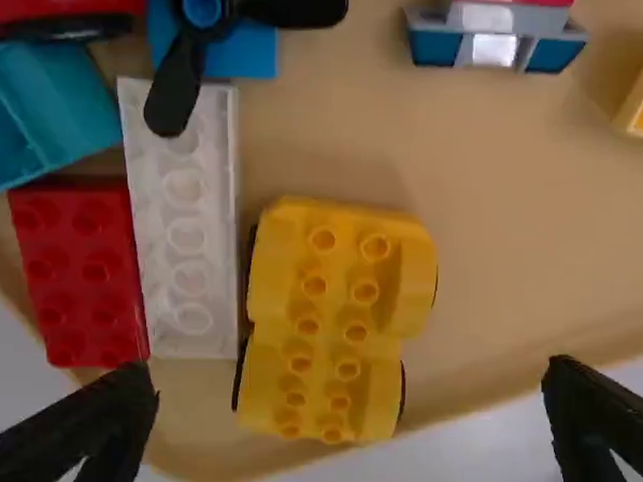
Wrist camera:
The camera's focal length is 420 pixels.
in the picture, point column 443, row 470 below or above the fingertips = below
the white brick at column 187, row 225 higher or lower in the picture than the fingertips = higher
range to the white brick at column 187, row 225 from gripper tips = 8 centimetres
